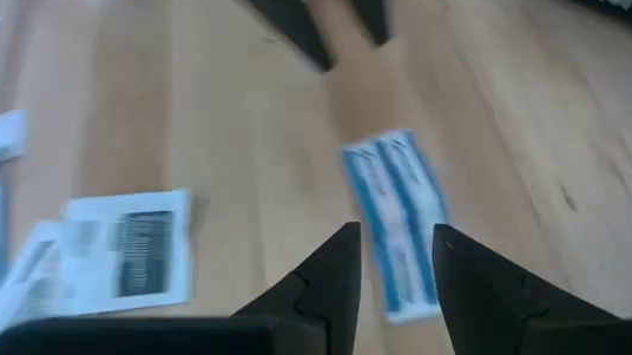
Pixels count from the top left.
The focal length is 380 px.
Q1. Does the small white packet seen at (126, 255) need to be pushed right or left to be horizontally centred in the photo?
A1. Right

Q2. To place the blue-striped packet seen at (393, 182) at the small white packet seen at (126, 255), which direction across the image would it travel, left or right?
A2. Left

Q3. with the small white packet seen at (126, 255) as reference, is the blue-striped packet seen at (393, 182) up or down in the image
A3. Up

